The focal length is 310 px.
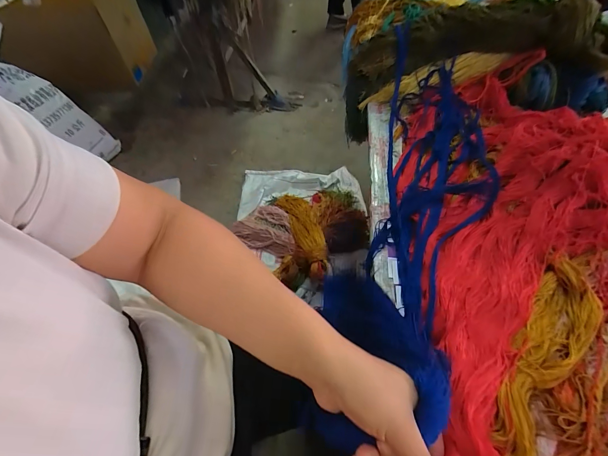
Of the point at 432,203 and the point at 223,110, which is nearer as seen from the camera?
the point at 432,203

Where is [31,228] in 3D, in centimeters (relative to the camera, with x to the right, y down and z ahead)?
(-16.5, 0.0, 18.9)

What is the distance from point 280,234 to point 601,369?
0.928 metres

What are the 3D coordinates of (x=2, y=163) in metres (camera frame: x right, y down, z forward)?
(-0.170, -0.036, 0.175)

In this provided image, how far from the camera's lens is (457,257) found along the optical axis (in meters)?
0.367

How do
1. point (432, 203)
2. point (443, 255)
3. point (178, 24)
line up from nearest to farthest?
1. point (443, 255)
2. point (432, 203)
3. point (178, 24)

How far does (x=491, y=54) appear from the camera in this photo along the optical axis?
1.764 ft

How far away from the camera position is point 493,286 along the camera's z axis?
0.339 meters

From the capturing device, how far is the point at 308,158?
1.439 metres

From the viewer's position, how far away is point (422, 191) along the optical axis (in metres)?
0.448

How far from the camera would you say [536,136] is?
0.429 metres

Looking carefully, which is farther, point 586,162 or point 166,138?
point 166,138

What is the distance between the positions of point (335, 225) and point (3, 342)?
3.242ft

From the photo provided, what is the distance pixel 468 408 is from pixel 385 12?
86.0 cm

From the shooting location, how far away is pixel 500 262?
353mm

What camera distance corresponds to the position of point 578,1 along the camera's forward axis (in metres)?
0.471

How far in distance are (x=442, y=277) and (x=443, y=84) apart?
393mm

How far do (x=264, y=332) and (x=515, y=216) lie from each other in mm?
332

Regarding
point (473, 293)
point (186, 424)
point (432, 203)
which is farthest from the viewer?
point (432, 203)

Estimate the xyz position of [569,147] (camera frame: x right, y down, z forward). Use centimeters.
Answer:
(33.4, -10.1, 39.2)

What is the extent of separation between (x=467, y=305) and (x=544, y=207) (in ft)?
0.526

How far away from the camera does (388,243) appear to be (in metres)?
0.428
